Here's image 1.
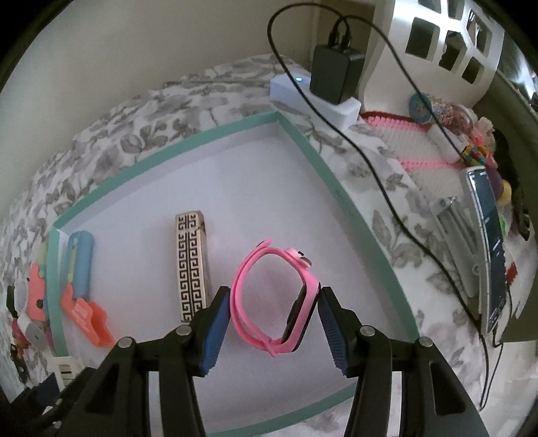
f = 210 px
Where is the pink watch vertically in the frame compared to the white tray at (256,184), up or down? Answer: Down
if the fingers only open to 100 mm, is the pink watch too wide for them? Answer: Nope
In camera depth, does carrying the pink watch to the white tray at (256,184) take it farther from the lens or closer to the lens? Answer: Farther
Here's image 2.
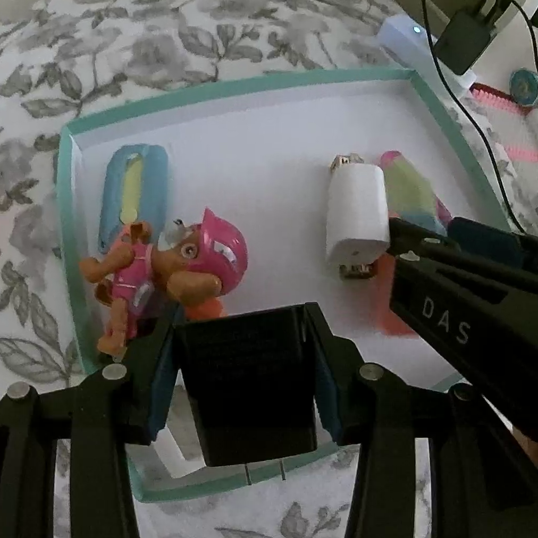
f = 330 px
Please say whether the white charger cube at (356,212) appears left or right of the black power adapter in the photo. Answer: Right
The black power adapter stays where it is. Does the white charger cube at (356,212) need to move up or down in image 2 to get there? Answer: Down
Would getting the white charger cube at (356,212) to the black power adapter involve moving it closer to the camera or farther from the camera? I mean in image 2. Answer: Closer
